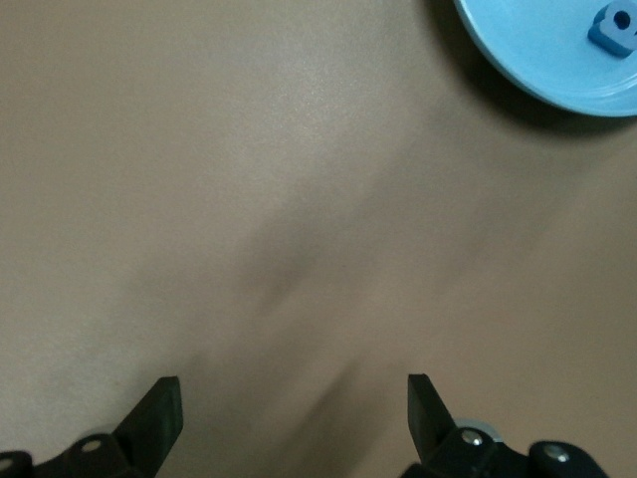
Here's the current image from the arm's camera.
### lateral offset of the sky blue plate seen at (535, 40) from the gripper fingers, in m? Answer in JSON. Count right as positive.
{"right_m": 0.138}

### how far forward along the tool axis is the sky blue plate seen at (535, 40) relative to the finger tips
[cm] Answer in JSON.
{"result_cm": 7.9}

